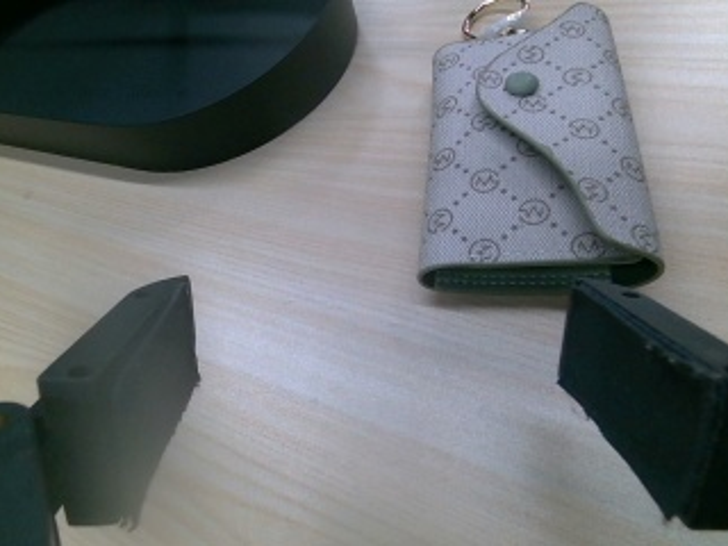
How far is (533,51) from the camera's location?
0.560 feet

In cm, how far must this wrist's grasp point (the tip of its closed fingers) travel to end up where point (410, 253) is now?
6.2

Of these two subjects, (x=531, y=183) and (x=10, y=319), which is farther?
(x=10, y=319)

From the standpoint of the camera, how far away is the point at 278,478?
0.467ft

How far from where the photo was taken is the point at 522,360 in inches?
5.72

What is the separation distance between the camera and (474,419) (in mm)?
140

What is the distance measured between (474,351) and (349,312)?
0.042 m

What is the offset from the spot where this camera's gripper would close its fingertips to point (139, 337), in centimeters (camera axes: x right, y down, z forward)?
(-3.5, 0.3, -4.2)

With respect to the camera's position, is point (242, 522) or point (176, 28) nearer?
point (242, 522)

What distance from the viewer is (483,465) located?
134 mm

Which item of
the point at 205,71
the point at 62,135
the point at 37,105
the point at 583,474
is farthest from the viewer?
the point at 37,105

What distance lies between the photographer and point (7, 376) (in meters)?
0.182

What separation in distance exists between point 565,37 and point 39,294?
0.227 metres

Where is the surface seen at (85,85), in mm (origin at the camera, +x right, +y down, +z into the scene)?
(-163, -110, 277)

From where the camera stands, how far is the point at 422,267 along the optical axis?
0.150 metres

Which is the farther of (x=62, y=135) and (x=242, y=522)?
(x=62, y=135)

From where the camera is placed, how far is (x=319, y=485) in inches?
5.48

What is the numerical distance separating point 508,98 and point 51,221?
20.6 cm

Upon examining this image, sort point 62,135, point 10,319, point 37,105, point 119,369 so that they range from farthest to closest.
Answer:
point 37,105, point 62,135, point 10,319, point 119,369

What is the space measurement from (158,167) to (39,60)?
17.2cm

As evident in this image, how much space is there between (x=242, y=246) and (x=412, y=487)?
107 mm

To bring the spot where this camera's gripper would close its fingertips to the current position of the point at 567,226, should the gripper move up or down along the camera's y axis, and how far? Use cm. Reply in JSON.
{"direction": "up", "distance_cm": 1.9}

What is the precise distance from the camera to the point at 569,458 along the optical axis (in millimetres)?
130

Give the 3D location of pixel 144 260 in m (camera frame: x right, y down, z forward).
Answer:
(-0.090, -0.005, 0.198)

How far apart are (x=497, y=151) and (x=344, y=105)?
0.087 m

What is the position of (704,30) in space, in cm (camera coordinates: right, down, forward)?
(12.8, -9.2, 19.4)

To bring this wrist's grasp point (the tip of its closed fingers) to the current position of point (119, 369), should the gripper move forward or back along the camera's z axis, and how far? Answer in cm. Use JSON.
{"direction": "back", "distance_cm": 4.9}
